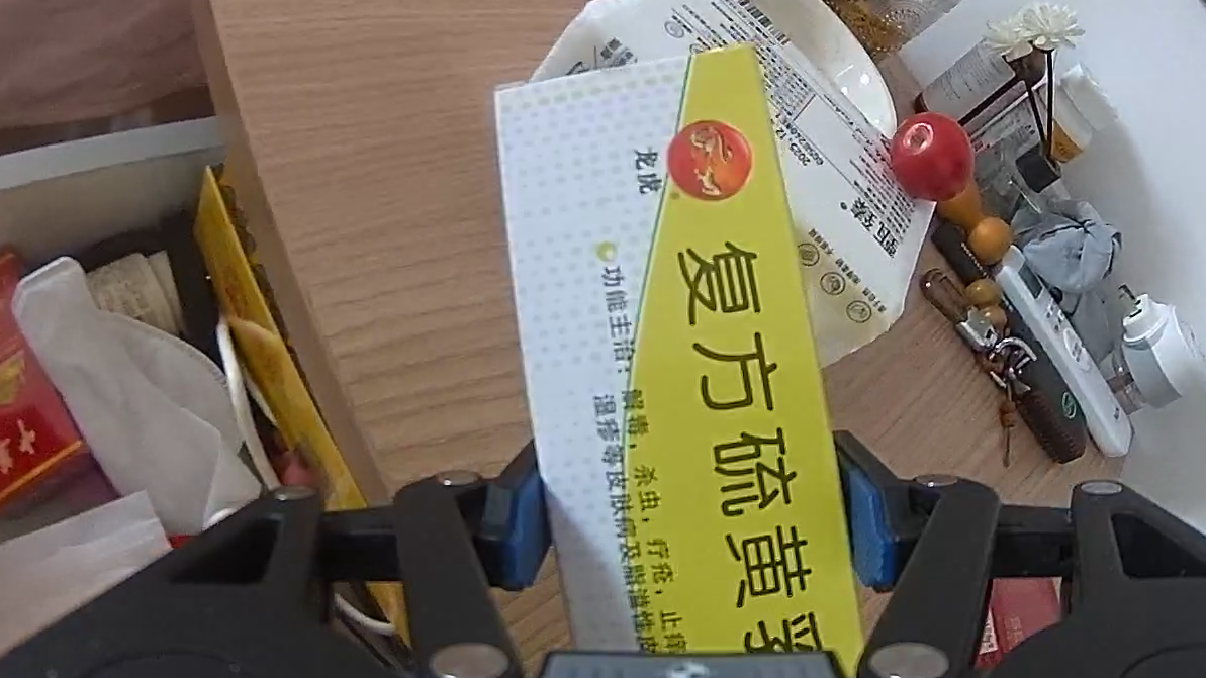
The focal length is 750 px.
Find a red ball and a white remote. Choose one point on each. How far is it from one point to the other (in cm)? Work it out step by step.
Red ball: at (933, 160), depth: about 24.4 cm
White remote: at (1029, 296), depth: about 39.1 cm
Gap in the image plane: about 11.9 cm
Depth gap = 39.1 - 24.4 = 14.7 cm
Distance = sqrt(gap in the image plane^2 + depth gap^2) = sqrt(11.9^2 + 14.7^2) = 18.9 cm
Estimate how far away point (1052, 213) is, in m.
0.421
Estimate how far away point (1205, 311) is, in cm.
42.6
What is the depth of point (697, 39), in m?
0.225
